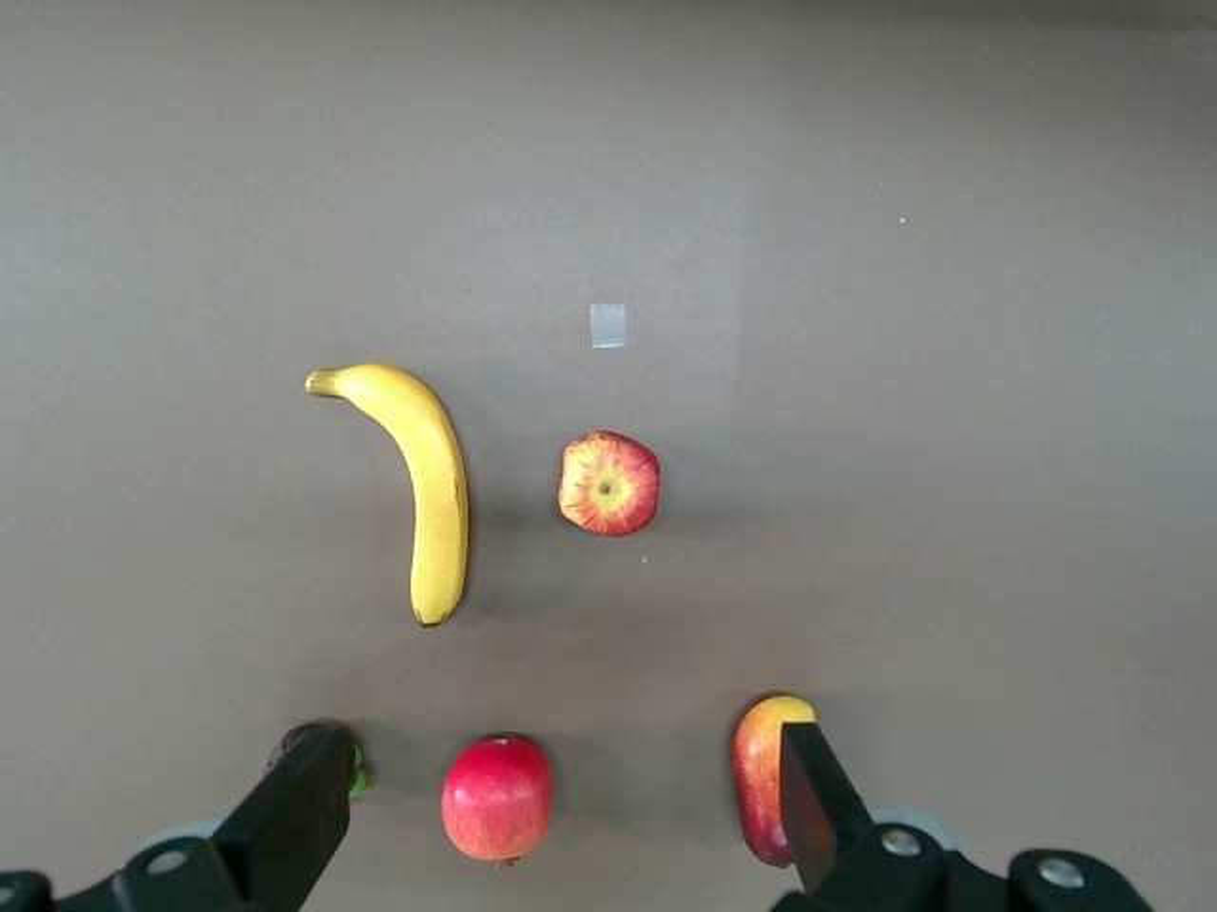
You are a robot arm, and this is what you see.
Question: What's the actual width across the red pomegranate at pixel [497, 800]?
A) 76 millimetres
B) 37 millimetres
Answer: A

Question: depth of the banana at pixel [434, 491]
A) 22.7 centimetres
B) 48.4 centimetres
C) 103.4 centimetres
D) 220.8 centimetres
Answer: B

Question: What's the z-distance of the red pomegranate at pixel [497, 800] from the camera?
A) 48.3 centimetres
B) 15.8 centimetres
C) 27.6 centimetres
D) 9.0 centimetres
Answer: A

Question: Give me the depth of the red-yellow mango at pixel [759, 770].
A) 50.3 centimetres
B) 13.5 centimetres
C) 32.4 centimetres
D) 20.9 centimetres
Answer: A

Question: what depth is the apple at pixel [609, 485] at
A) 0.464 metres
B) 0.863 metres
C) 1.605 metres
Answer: A

